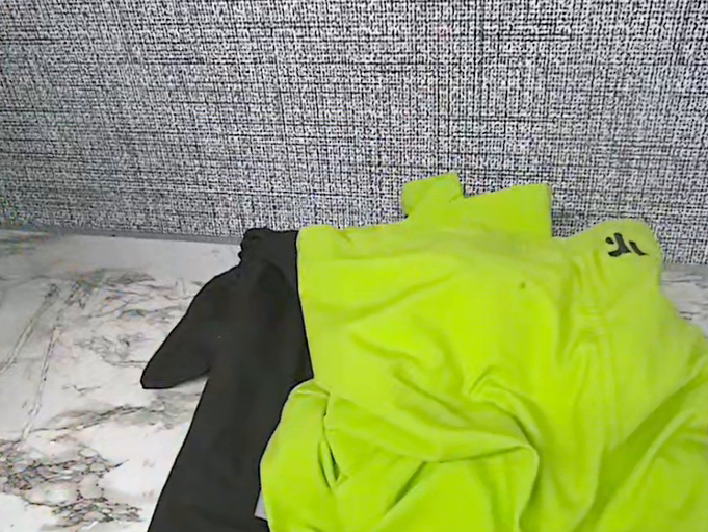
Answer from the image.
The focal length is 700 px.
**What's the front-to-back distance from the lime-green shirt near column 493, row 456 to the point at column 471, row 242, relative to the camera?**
11.3 centimetres.

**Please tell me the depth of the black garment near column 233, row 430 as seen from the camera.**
48.3 centimetres.

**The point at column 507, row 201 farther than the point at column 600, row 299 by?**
11.5 centimetres.

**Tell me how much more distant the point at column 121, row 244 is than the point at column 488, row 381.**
36.9 centimetres.

